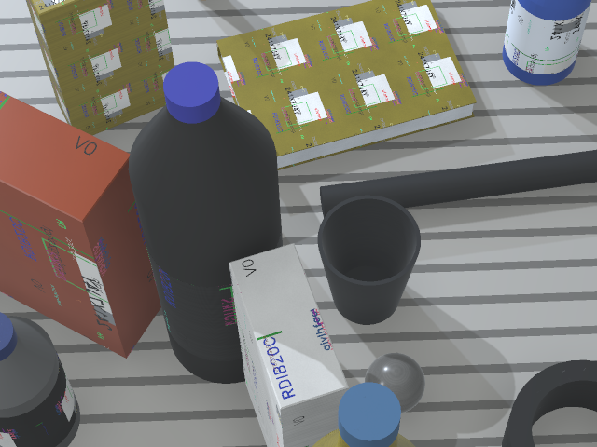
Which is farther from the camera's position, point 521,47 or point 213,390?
point 521,47

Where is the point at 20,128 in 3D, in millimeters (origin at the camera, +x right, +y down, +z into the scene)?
(-175, -60, 854)

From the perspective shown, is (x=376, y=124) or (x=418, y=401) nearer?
(x=418, y=401)

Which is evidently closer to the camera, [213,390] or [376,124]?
[213,390]

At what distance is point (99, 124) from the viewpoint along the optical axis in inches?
42.69

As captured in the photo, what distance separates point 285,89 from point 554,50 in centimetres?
21.4

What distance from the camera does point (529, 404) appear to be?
3.021 feet

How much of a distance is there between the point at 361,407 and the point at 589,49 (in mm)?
567

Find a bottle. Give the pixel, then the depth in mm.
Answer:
(203, 213), 778 mm

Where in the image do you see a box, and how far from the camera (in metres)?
[285, 349], 0.790 metres

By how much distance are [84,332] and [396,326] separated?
230mm

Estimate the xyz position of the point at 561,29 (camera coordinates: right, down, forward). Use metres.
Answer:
(0.202, -0.149, 1.044)

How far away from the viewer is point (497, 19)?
3.749ft

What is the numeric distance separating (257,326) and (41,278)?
21.7 centimetres

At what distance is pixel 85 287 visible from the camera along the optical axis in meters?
0.914

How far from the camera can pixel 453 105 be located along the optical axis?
3.527 feet

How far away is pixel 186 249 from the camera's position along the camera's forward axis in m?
0.810

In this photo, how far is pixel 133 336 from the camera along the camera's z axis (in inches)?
38.93

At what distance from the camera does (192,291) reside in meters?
0.860
